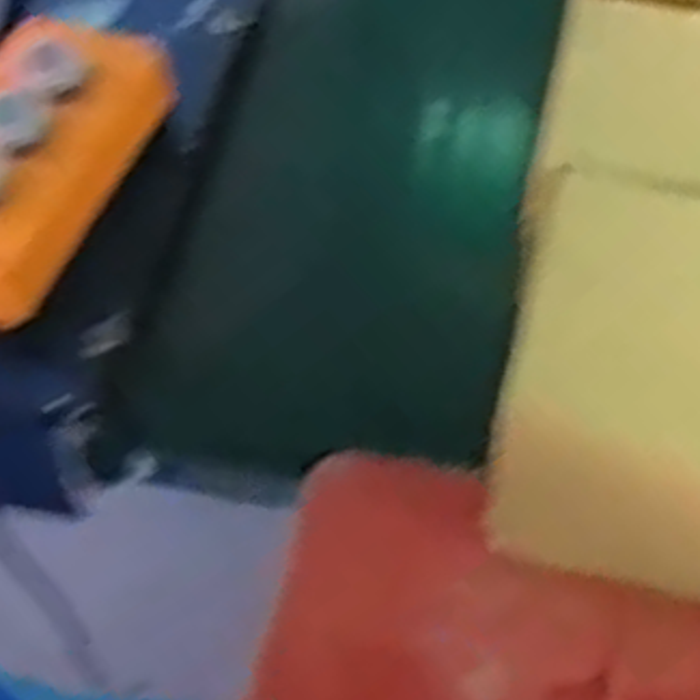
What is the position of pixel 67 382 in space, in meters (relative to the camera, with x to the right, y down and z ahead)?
(-0.128, 0.015, 0.645)

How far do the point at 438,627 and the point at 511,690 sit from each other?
0.038 meters

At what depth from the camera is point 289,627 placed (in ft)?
1.850

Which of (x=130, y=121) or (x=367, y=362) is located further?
(x=367, y=362)

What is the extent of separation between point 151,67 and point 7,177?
97 millimetres

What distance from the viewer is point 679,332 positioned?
54.9cm

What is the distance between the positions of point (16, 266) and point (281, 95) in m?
0.246

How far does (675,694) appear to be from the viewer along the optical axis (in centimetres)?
56.4

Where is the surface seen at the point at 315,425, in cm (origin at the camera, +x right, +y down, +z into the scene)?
(-1.7, 3.7, 69.8)

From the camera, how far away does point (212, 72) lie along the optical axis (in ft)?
2.427

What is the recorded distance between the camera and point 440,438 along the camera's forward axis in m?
0.723

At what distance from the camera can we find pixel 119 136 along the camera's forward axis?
63.7 cm

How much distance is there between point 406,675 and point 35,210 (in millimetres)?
243

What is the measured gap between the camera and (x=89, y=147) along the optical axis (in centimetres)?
62.3

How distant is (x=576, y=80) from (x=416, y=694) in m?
0.267

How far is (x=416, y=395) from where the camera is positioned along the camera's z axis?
722mm

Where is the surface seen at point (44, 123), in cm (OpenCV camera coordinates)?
(-13.2, -9.8, 61.5)

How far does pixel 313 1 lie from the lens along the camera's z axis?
2.759ft

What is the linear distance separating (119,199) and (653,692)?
0.326 meters
